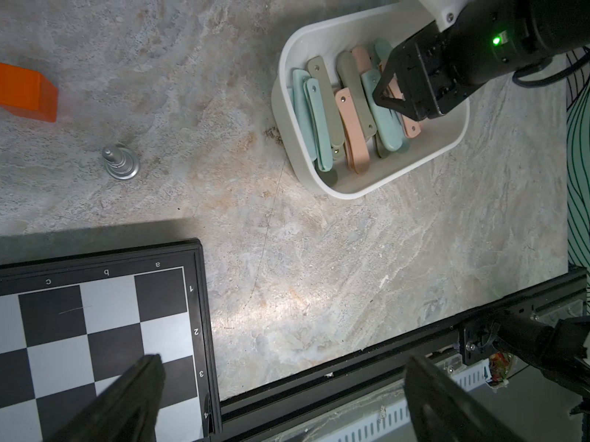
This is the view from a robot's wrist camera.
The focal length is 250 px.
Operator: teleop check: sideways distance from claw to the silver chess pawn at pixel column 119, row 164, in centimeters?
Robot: Approximately 13.8 cm to the left.
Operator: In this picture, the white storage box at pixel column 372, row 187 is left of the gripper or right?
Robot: Right, as far as I can tell.
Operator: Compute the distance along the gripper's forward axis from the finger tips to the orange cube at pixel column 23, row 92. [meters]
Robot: About 0.153 m, forward only.
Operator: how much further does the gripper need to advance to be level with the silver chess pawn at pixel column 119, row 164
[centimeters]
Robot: About 14.9 cm along the axis.
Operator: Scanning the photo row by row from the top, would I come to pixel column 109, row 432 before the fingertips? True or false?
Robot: False.
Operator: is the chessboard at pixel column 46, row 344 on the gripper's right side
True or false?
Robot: false
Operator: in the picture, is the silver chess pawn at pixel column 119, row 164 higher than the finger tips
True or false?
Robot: True.
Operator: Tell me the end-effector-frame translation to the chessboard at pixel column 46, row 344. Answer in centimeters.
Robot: Shift 18.5 cm to the left, 7.8 cm down and 7.2 cm forward.
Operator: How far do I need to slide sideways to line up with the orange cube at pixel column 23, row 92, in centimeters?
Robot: Approximately 19.9 cm to the left.
